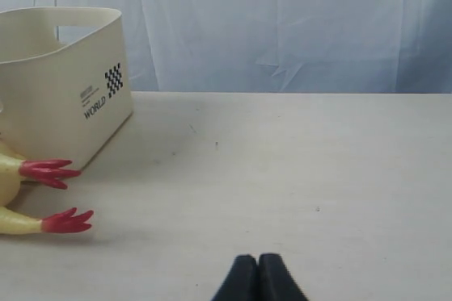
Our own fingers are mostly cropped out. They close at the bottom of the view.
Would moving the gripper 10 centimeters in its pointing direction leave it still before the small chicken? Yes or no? yes
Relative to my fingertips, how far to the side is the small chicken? left by 20.6 centimeters
